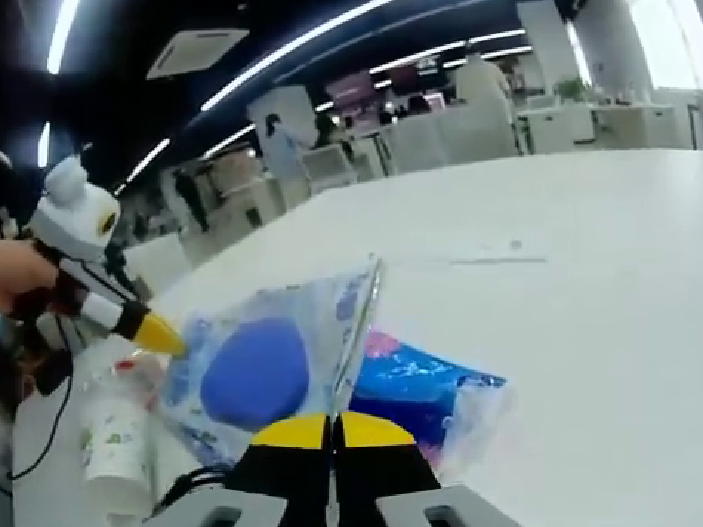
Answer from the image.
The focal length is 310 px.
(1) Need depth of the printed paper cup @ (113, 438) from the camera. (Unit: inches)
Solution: 5.9
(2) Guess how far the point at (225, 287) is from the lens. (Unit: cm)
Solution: 53.3
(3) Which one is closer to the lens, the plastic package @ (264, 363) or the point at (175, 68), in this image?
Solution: plastic package @ (264, 363)
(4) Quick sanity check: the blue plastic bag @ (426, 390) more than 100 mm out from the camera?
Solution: yes
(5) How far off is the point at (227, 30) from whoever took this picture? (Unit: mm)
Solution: 2323
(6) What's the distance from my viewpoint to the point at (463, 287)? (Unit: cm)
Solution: 29.8
